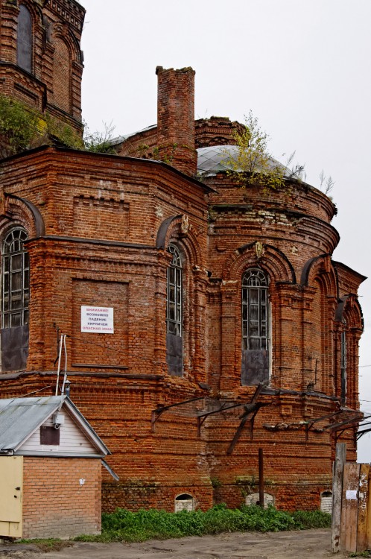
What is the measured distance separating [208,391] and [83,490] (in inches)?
231

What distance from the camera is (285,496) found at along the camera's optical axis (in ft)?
68.6

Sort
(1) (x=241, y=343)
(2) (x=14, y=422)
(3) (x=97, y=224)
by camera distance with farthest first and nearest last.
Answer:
(1) (x=241, y=343) → (3) (x=97, y=224) → (2) (x=14, y=422)

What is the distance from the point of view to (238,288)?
21750 mm

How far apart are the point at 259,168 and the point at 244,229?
1.77 m

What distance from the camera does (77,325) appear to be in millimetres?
18000

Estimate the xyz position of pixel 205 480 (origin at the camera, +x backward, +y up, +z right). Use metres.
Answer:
(-19.56, -4.58, 0.47)

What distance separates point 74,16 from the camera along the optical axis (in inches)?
1047

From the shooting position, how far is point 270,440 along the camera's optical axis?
2116cm

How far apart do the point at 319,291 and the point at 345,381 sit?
4.11 m

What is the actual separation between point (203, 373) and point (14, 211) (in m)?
5.84

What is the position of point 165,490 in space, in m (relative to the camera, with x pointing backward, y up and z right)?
(-18.06, -4.45, -0.43)

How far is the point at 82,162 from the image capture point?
18516 millimetres

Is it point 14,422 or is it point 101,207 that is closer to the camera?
point 14,422

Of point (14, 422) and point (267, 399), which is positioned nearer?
point (14, 422)

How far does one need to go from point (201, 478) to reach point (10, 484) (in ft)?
19.7

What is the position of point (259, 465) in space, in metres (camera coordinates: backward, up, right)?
(-20.55, -4.45, 1.78)

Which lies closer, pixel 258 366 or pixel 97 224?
pixel 97 224

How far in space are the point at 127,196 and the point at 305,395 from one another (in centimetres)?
715

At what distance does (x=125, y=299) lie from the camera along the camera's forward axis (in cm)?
1855

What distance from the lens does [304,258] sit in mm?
22781

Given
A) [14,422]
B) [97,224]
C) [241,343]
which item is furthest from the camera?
[241,343]

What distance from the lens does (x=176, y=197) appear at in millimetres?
20078
